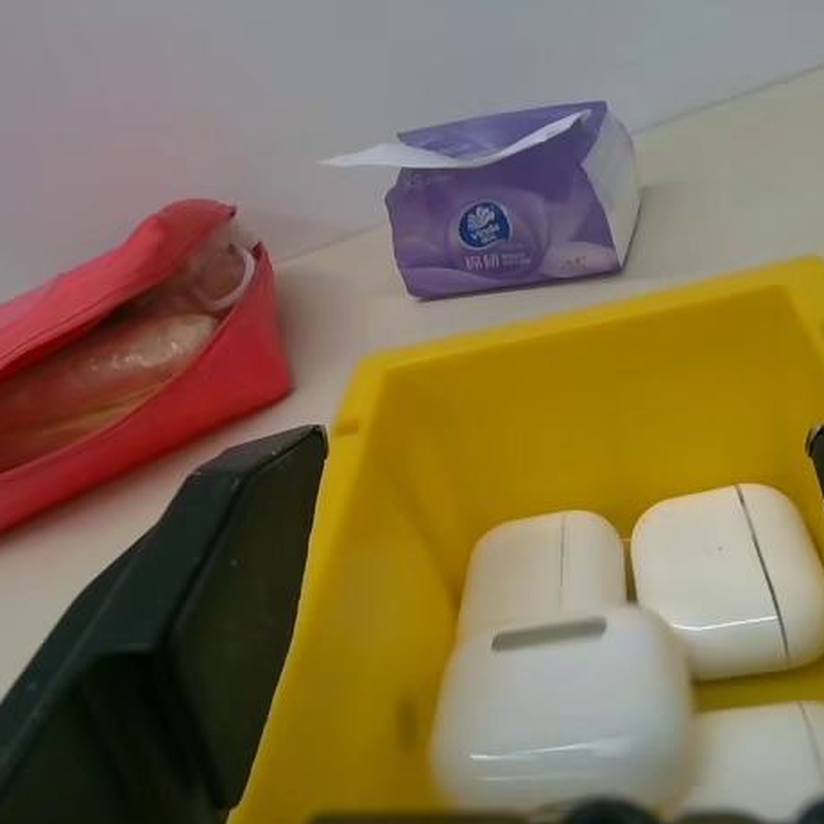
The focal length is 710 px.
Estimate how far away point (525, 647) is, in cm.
15.5
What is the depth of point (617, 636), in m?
0.151
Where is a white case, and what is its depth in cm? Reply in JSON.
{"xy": [726, 565], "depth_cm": 15.9}
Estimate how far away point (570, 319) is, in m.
0.176
